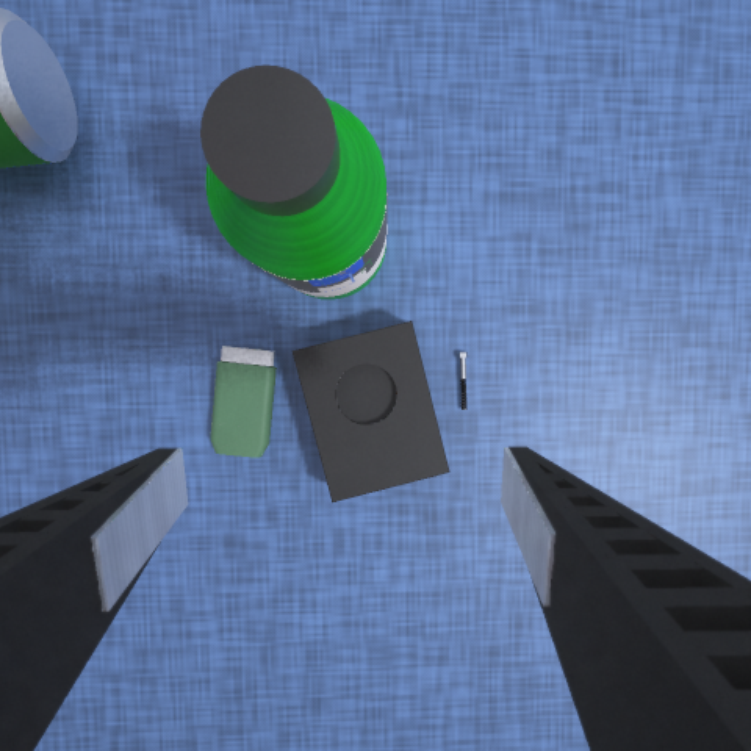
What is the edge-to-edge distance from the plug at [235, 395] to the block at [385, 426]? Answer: 11 millimetres
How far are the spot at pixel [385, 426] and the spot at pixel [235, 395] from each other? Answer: 69 millimetres
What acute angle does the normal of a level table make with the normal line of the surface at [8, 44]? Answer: 89 degrees
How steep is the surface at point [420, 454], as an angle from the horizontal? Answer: 0 degrees
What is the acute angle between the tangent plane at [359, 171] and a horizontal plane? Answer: 61 degrees
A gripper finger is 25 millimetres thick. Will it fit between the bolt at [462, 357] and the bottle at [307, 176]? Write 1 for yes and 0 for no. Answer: 1
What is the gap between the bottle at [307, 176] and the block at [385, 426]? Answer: 18 millimetres
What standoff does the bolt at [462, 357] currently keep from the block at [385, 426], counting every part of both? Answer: 13 millimetres
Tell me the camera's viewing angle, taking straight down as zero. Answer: 3 degrees
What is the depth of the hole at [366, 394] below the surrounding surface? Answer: 4 millimetres
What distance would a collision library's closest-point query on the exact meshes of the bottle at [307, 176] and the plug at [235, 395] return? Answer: 29 millimetres
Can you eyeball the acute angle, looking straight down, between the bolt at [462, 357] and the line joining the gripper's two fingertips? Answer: 87 degrees
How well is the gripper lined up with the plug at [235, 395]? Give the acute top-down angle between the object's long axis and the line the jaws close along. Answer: 84 degrees
